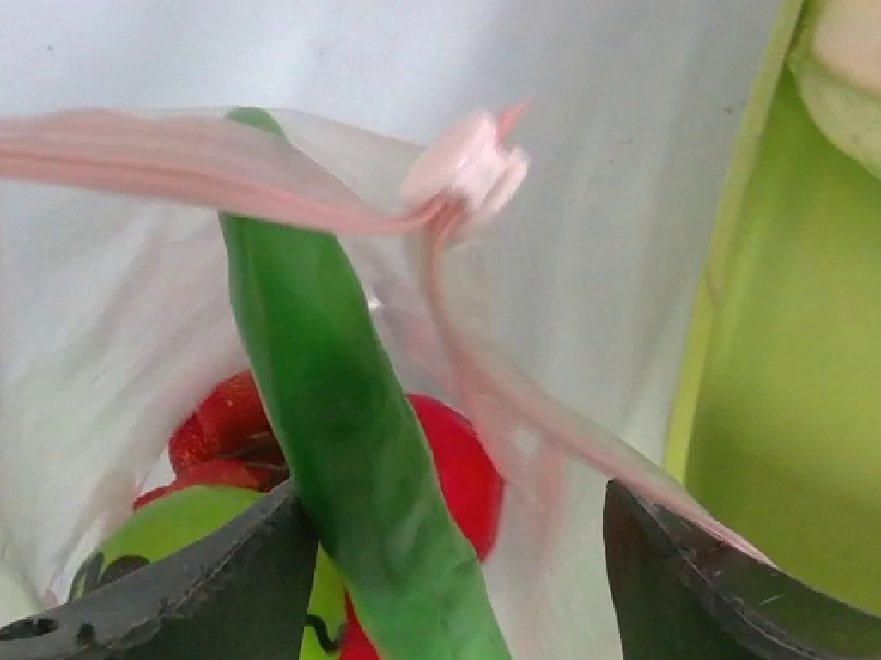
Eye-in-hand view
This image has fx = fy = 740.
Please say distance from gripper finger tip until the zip-top bag at (59, 323). -> about 32.9 centimetres
What direction, left or right, puts the gripper in line with the green pepper at (358, 494)? -> left
